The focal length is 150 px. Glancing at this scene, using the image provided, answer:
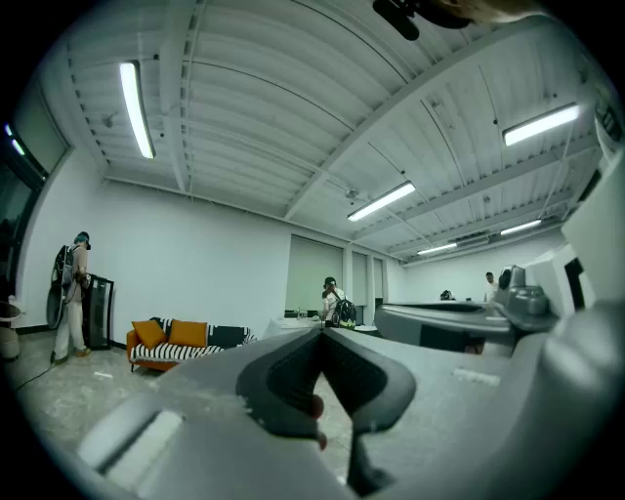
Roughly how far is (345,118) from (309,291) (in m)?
2.852

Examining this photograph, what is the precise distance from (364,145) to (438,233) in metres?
3.166

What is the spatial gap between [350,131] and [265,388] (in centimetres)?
185.8

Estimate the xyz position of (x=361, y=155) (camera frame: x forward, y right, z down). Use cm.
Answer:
(155.8, 55.2, -119.7)

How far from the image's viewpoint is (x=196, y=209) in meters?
2.060

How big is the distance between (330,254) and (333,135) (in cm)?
255.4

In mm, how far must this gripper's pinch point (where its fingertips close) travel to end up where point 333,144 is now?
1870

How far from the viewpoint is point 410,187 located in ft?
5.039

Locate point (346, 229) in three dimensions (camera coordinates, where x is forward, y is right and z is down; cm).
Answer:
(342.3, 70.7, -59.4)

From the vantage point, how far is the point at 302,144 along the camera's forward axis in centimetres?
145.1

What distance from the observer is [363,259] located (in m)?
4.158

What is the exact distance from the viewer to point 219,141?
131.1 cm

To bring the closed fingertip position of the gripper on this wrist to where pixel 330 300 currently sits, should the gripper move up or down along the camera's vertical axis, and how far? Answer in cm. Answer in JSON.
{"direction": "down", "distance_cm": 64.1}

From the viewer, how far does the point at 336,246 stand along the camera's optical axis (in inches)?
142.04

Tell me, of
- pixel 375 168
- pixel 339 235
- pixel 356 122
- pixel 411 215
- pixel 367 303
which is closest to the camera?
pixel 356 122

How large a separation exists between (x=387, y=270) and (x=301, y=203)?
3.517 m

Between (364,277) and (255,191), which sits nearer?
(255,191)

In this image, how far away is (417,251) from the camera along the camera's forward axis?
399.9cm

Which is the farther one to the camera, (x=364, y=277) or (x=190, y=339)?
(x=364, y=277)

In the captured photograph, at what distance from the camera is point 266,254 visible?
258.2 cm

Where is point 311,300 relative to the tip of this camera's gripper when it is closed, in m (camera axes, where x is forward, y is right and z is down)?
(2.869, -0.118, 0.908)

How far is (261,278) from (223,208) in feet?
4.719

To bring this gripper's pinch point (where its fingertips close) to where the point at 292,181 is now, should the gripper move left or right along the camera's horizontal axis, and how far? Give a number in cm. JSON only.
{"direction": "left", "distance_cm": 36.2}

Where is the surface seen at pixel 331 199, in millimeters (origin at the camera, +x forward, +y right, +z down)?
(2423, 259, -930)

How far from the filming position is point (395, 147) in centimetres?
137.9

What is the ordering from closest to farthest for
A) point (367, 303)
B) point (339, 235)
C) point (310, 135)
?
point (310, 135)
point (339, 235)
point (367, 303)

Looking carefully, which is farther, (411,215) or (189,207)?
(411,215)
